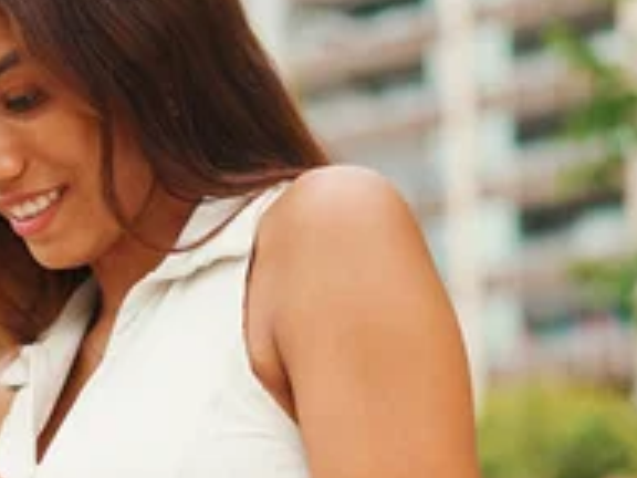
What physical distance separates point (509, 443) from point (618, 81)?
2519cm

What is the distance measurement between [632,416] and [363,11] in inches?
693

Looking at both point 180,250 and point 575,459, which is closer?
point 180,250

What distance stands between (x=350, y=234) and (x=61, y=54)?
0.36m

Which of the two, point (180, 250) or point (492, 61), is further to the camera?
point (492, 61)

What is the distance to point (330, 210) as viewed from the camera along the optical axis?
1717 millimetres

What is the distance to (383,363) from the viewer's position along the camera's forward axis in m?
1.61

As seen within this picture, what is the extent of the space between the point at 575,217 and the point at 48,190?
45552mm

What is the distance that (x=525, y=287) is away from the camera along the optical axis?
4668cm

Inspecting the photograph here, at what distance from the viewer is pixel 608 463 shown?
122 feet

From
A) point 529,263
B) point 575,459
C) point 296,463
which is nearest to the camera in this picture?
point 296,463

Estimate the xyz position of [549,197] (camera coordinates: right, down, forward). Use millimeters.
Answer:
(5298, -939, 46433)

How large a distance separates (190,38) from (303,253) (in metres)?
0.30

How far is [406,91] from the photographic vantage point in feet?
167

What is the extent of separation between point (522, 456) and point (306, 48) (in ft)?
59.0

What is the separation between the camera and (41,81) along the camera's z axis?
1.88 m

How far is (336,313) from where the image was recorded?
165 centimetres

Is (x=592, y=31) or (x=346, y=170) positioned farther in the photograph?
(x=592, y=31)

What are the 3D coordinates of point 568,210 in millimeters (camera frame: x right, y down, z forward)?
(5812, -639, 46888)

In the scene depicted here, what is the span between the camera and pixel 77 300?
7.06 ft

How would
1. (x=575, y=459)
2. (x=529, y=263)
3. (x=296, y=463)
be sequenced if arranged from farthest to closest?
(x=529, y=263), (x=575, y=459), (x=296, y=463)

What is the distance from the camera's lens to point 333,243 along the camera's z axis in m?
1.69

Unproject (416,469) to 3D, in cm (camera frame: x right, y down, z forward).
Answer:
(8, 18, 157)
